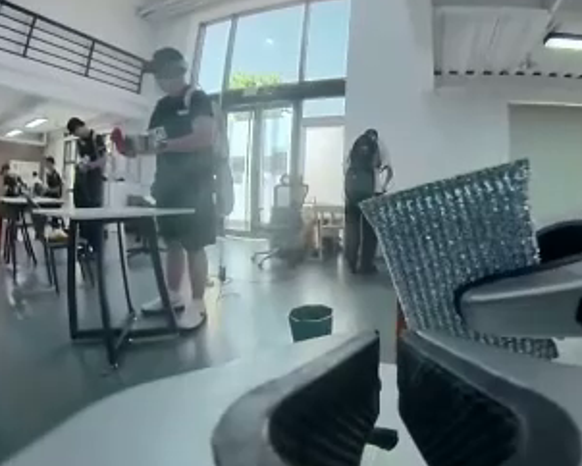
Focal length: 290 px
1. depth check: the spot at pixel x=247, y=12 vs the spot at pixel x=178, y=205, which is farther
The spot at pixel x=247, y=12
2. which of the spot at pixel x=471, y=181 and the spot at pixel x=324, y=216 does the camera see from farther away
The spot at pixel x=324, y=216
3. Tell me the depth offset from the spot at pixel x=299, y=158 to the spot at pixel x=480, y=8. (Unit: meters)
-2.73 metres
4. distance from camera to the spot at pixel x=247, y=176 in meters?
4.80 metres
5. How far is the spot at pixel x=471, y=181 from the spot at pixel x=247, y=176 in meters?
4.84 metres
